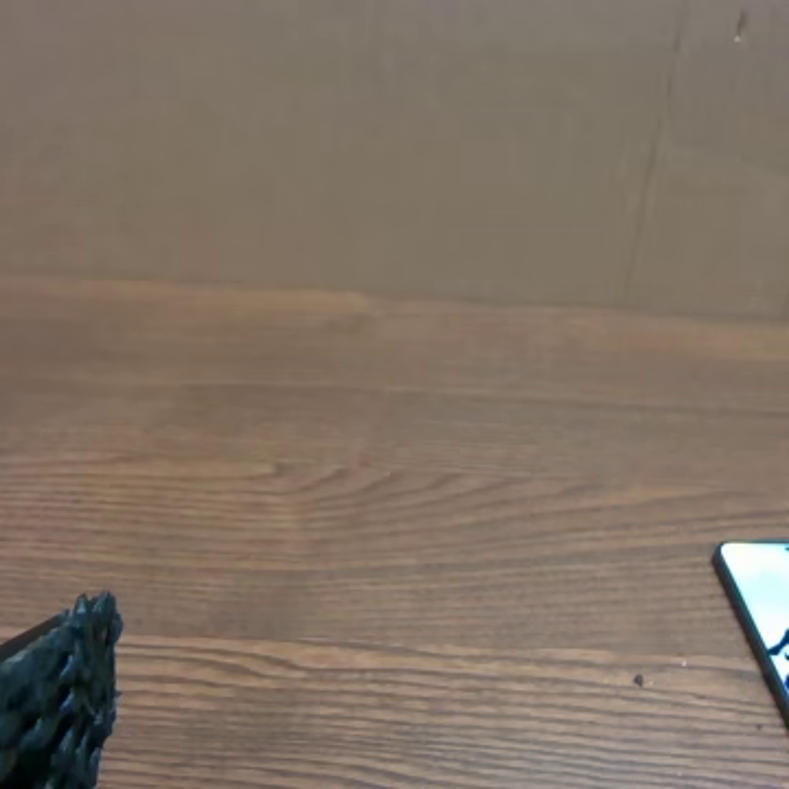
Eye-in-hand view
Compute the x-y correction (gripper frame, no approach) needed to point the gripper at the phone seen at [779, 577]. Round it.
15 cm to the right, then 15 cm down.
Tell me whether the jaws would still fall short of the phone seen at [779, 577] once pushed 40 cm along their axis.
No.
